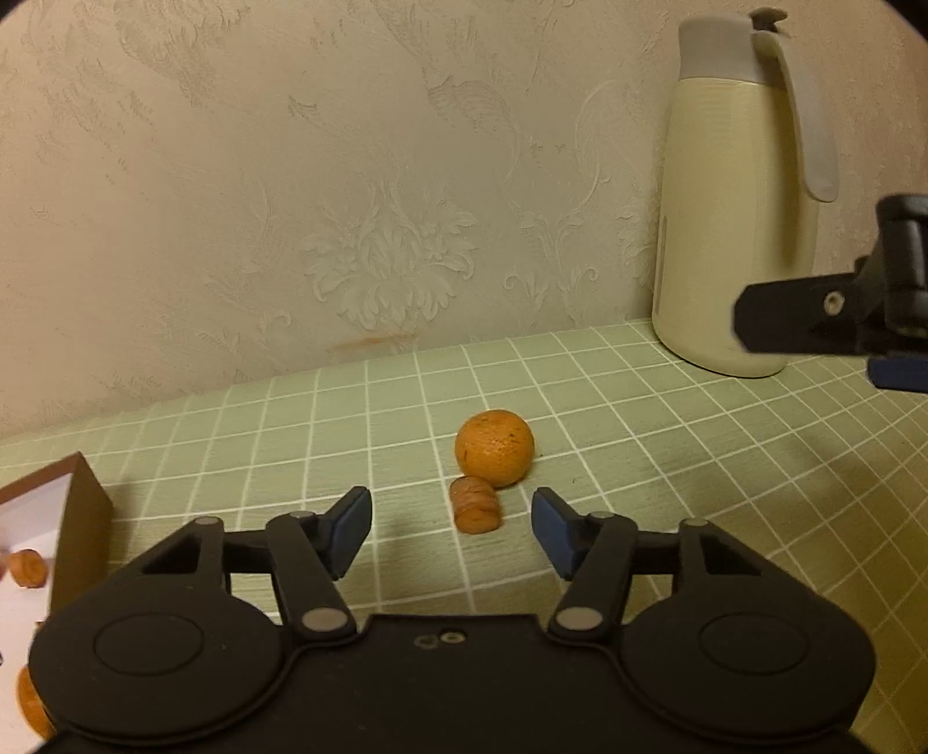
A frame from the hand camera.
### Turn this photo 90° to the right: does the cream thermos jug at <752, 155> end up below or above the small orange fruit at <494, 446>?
below

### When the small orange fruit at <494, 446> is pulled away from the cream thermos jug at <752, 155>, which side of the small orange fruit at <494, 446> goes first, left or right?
left

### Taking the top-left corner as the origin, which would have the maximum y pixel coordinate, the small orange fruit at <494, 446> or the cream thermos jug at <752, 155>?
the small orange fruit

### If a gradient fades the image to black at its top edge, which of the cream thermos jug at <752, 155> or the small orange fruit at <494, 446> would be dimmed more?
the cream thermos jug

